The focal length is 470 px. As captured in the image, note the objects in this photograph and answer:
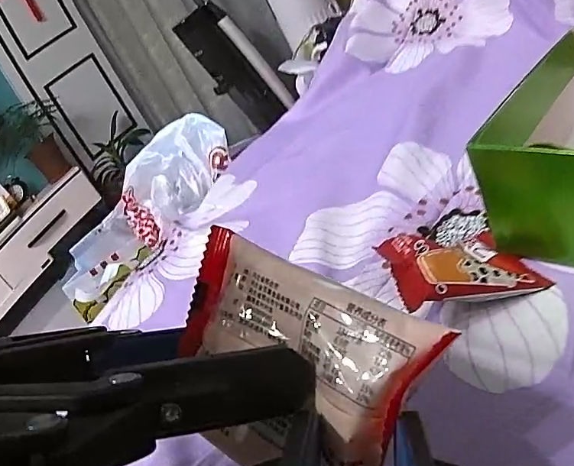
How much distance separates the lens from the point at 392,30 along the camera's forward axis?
2.067 feet

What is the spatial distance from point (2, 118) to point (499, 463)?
237.7 cm

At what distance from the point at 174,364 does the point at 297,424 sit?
33 mm

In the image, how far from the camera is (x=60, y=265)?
193.9 centimetres

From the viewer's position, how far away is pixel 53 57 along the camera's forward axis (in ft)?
6.719

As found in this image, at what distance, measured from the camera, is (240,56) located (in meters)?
1.351

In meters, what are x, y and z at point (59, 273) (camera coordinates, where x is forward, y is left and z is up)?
(1.933, 1.030, -0.145)

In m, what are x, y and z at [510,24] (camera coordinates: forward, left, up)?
(0.530, -0.279, 0.290)

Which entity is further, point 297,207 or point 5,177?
point 5,177

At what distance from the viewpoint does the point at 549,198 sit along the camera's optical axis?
7.70 inches

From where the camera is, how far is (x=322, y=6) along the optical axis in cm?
111.5

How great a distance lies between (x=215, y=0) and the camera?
1537 millimetres

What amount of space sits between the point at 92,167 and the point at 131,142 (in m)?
0.251

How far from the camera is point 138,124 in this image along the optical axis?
2.397 meters

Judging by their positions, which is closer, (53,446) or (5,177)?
(53,446)

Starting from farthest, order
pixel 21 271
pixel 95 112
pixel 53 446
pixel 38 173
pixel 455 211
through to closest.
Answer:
pixel 95 112 → pixel 38 173 → pixel 21 271 → pixel 455 211 → pixel 53 446

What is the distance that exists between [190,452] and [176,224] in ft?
0.956

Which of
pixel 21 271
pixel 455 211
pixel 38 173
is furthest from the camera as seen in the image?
pixel 38 173

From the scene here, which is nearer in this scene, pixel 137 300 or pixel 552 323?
pixel 552 323

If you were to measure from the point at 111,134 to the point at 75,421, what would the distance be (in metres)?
2.465

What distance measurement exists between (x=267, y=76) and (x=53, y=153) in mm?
1232

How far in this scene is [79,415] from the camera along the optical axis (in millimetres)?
82

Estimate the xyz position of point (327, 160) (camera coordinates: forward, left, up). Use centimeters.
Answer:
(43.4, -3.6, 6.8)
